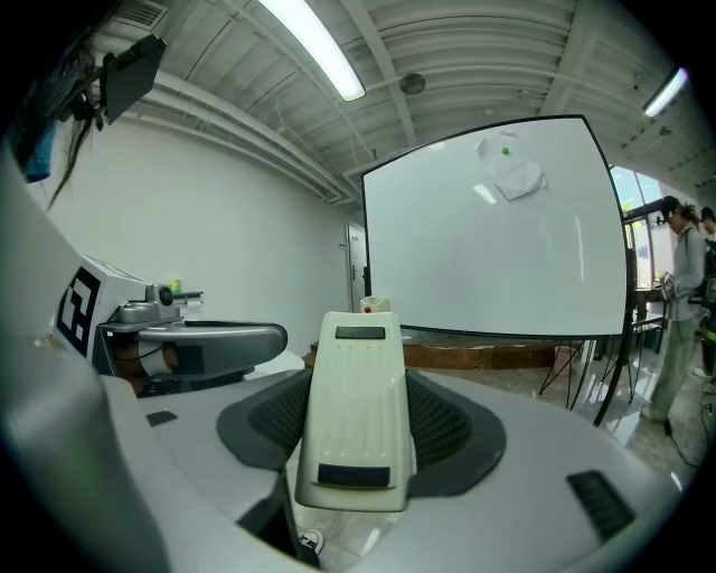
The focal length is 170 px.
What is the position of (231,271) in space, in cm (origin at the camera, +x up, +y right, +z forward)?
(14.3, -127.4, 144.9)

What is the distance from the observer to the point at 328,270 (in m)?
2.837

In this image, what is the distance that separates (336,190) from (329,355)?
2916mm

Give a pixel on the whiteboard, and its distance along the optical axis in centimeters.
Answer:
(492, 236), 54.9 centimeters

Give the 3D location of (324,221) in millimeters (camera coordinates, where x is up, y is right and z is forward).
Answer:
(1100, -585, 2748)

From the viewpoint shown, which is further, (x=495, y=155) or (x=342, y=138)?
(x=342, y=138)

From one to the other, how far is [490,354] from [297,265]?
2656mm

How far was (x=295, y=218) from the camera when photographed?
2.200 metres

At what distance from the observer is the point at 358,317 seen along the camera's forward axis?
0.106 meters

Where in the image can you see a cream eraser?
(358, 393)

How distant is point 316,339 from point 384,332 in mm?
2661

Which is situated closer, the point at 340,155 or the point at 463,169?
the point at 463,169

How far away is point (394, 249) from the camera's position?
2.763 feet

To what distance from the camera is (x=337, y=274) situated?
120.84 inches

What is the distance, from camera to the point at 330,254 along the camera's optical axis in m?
2.893

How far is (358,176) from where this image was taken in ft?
7.562

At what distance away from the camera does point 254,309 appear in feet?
5.494

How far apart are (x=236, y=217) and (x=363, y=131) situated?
1.768 meters

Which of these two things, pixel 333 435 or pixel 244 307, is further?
pixel 244 307
